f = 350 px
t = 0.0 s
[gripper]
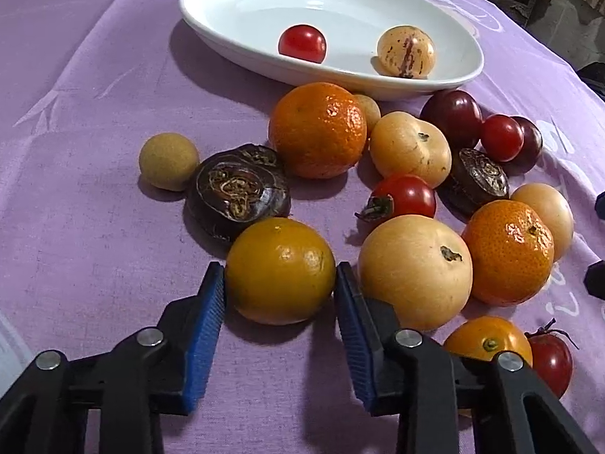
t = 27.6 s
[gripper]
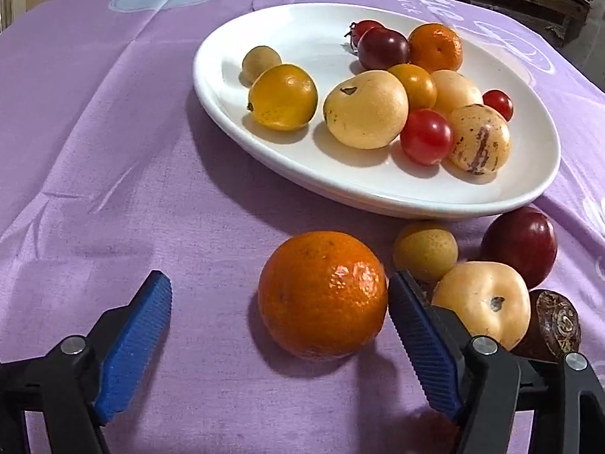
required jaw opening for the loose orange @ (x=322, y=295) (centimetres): 4
